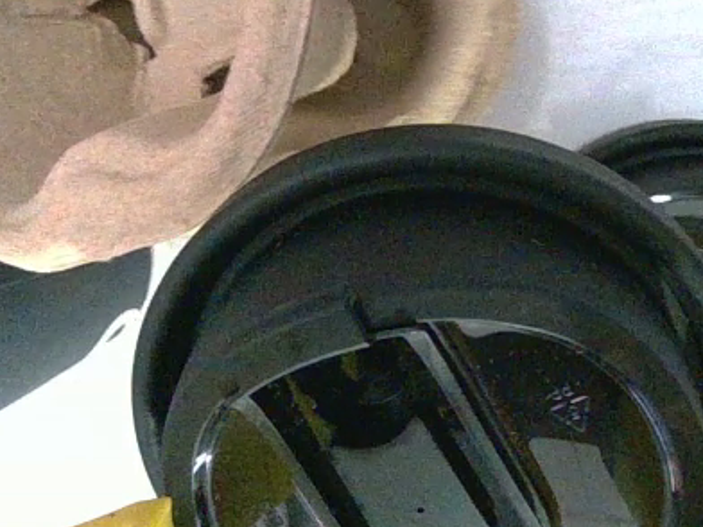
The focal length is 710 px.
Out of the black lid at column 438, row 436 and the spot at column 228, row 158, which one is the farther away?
The spot at column 228, row 158.

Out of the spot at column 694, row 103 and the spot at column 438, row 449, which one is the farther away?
The spot at column 694, row 103.

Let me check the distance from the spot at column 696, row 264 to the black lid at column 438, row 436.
3.9 cm.

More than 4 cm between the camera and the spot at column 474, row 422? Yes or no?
Yes.

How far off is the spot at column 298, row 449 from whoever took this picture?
8.6 cm.

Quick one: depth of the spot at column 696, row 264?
8.5 cm.

